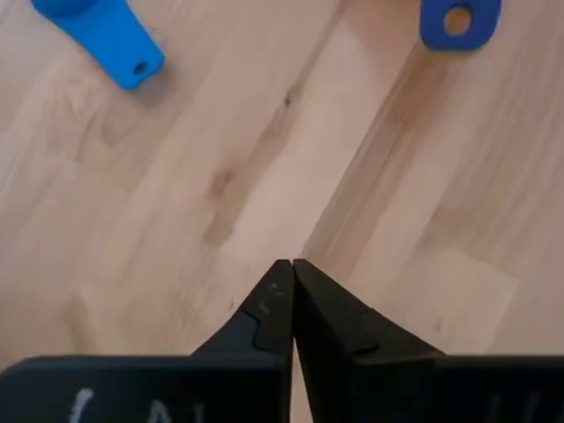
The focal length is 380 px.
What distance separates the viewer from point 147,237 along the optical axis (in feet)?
0.626

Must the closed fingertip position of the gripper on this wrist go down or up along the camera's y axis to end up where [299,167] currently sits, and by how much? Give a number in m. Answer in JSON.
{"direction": "up", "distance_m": 0.042}

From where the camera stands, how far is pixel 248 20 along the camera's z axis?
212 mm

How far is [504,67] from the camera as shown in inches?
7.75

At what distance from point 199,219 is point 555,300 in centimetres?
16.6

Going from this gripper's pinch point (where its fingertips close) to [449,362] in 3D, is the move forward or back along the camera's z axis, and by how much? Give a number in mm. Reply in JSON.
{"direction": "back", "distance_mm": 74}

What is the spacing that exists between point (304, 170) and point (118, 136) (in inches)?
4.09

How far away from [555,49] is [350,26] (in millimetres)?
100

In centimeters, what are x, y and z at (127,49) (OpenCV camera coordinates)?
(-8.6, -8.9, 20.4)

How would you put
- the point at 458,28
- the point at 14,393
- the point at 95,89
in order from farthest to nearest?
the point at 95,89, the point at 458,28, the point at 14,393

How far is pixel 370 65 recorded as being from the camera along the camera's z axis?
7.94 inches

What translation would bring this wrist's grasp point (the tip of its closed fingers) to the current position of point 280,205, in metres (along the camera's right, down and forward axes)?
(-0.003, -0.023, 0.080)

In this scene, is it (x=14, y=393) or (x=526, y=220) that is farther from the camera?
(x=526, y=220)

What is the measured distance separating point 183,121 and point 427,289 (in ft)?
0.484

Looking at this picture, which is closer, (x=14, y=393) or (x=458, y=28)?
(x=14, y=393)

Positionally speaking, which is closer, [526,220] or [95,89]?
[526,220]

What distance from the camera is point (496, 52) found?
0.199 meters

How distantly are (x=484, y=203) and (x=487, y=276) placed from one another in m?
0.034

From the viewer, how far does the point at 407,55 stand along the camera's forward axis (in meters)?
0.201

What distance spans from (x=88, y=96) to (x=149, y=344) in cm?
14.1

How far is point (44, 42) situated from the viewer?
218mm

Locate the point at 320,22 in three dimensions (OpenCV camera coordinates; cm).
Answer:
(2.0, -10.2, 20.9)

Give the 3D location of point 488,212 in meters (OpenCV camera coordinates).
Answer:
(0.095, 0.000, 0.183)

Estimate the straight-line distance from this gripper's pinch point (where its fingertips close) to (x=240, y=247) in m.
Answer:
0.080

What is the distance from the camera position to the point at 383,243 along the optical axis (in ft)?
0.602

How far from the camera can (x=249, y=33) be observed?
0.210 metres

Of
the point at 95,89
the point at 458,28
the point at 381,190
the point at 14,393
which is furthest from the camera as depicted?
the point at 95,89
